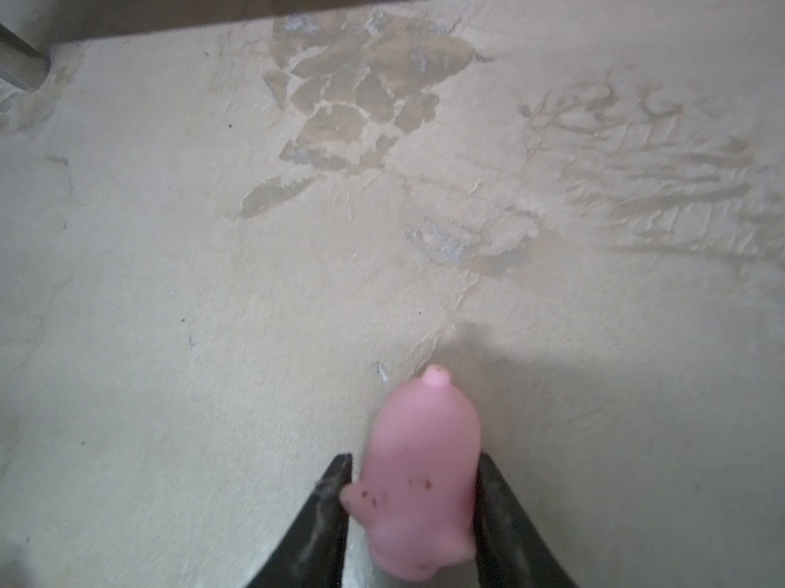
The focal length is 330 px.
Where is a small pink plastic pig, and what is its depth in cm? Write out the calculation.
Location: (409, 501)
Edge pixels: (362, 469), (476, 475)
Span in pixels = sqrt((476 - 362)^2 + (475 - 469)^2) = 114 px
Actual span ≈ 2.9 cm
Depth = focal length * actual span / span in pixels = 330 * 2.9 / 114 = 8.4 cm
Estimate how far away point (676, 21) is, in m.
0.123
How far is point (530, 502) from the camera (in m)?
0.095
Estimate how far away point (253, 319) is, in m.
0.127
